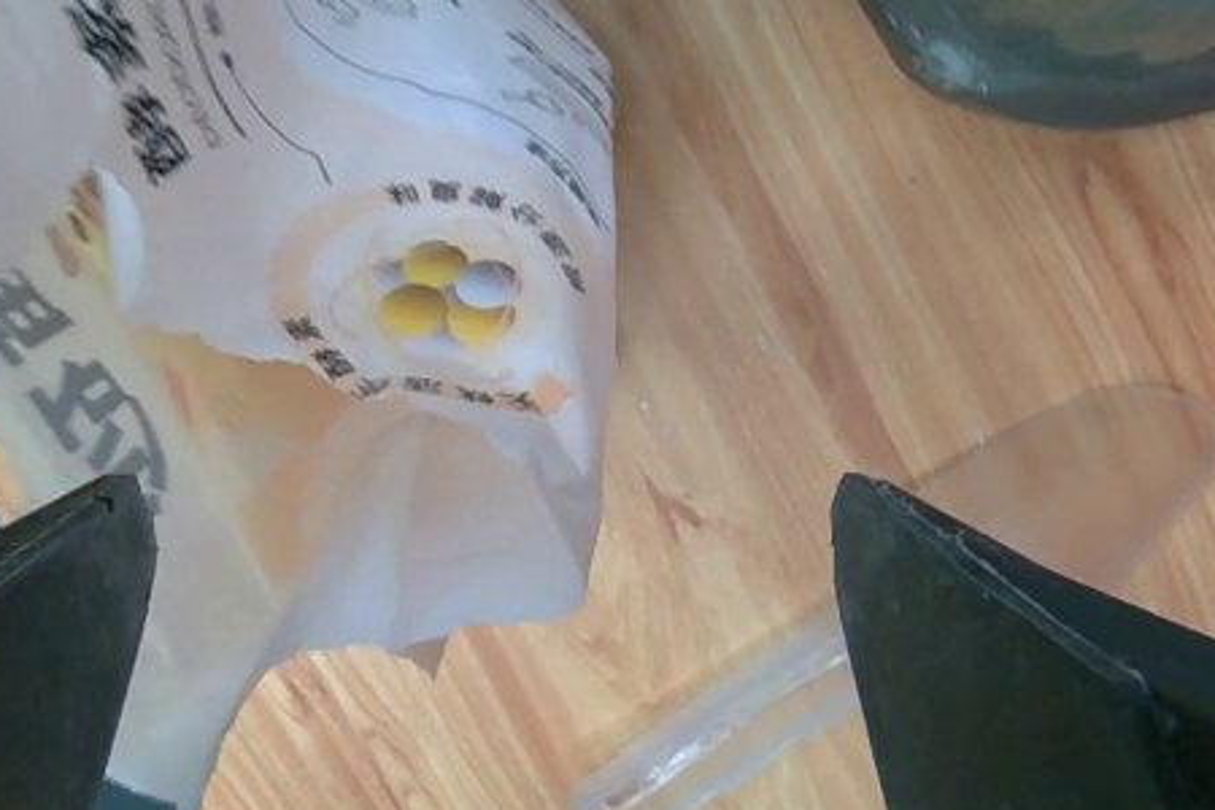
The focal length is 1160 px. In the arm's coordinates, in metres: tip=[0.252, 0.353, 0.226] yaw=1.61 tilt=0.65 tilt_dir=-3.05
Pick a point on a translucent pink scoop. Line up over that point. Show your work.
Translucent pink scoop: pixel (1078, 487)
Where the gripper would land: (505, 264)
Error right in the picture ≈ 0.178 m
Error up in the picture ≈ -0.069 m
Picture right, in the arm's axes = (cos(yaw), sin(yaw)) = (cos(1.61), sin(1.61)) = (-0.039, 0.999)
Picture up, in the arm's axes = (-sin(yaw), cos(yaw)) = (-0.999, -0.039)
Move = error right × picture right + error up × picture up = 0.178 × (-0.039, 0.999) + (-0.069) × (-0.999, -0.039) = (0.062, 0.181) m
New position = tip + move = (0.252, 0.353) + (0.062, 0.181) = (0.314, 0.534) m
Distance to move = √(0.062² + 0.181²) = 0.191 m
Lined up already (within 0.02 m)? 0.191 ≥ 0.02, so no
